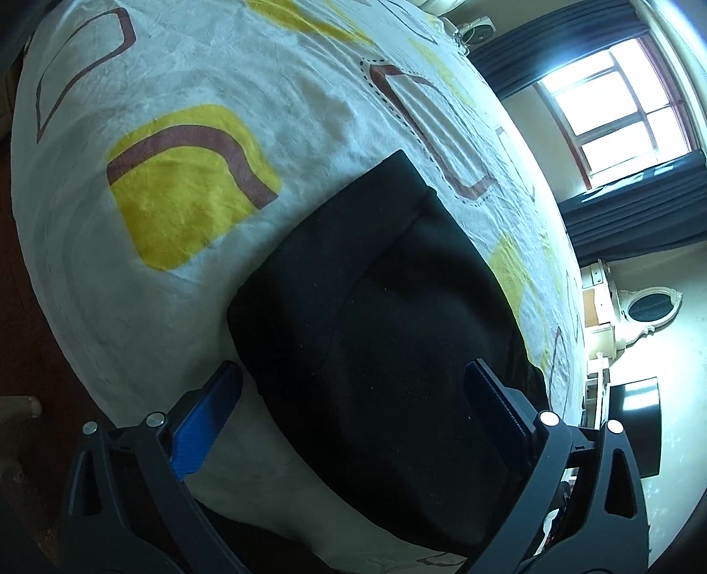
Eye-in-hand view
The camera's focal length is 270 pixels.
Estimate how far from the lens pixel (421, 338) is.
~0.146 m.
Estimate how far from the lens pixel (214, 290) is.
~0.099 m.
Estimate how far from the lens the bed sheet located at (199, 88) is.
~0.107 m.
Estimate how far from the lens pixel (334, 502) is.
~0.109 m.
Estimate how far from the lens pixel (330, 327) is.
~0.115 m.
Estimate how far from the lens pixel (343, 219) is.
~0.131 m.
How far is it from pixel (343, 219) over to the bed sheet located at (199, 88)?
~0.118 m.
how much behind pixel (283, 313) is pixel (518, 210)
~0.340 m.
